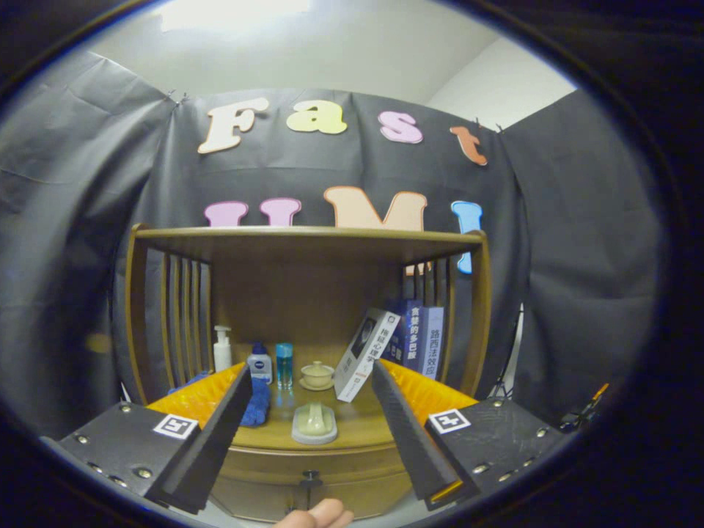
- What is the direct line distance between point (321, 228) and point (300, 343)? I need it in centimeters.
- 43.7 centimeters
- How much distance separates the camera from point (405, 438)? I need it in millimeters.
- 71 millimeters
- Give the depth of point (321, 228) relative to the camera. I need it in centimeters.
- 31.3 centimeters
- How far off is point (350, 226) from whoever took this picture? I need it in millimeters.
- 709 millimeters
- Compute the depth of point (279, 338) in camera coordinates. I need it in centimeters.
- 60.2 centimeters
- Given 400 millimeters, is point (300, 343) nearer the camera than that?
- no
